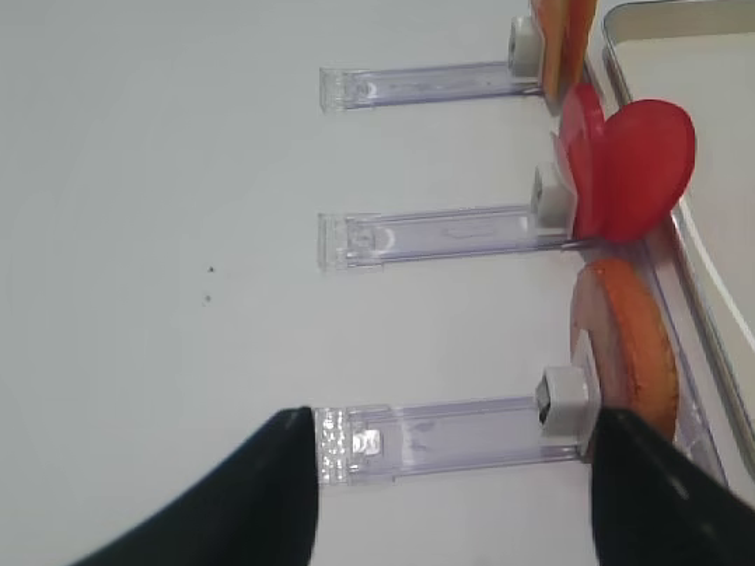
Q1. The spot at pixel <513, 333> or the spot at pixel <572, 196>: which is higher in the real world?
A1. The spot at pixel <572, 196> is higher.

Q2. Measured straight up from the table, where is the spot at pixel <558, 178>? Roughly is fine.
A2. It's 46 mm up.

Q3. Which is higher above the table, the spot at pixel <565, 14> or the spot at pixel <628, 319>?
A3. It's the spot at pixel <628, 319>.

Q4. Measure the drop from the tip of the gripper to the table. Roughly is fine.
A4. I'd estimate 203 mm.

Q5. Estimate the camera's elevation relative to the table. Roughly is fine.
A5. The camera is at 317 mm.

